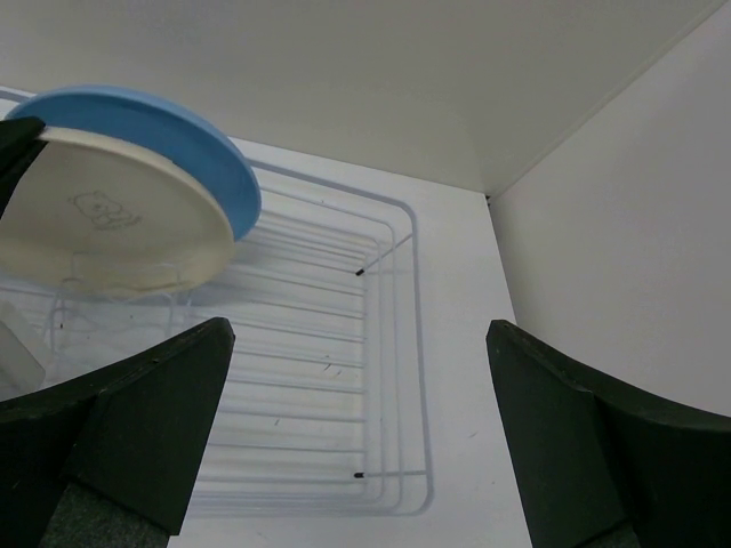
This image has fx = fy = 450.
1. From the camera's point of view, which is nearer: the spot at pixel (x=462, y=369) or the spot at pixel (x=369, y=509)?
spot at pixel (x=369, y=509)
2. Find the depth of the spot at pixel (x=468, y=111). (Unit: centimetres) No need to be exact. Number only.
57
3. Is the spot at pixel (x=241, y=79) at a shallower depth than the spot at pixel (x=564, y=477)? Return a boolean.
false
4. Farther one, the spot at pixel (x=226, y=474) or the spot at pixel (x=497, y=37)?
spot at pixel (x=497, y=37)
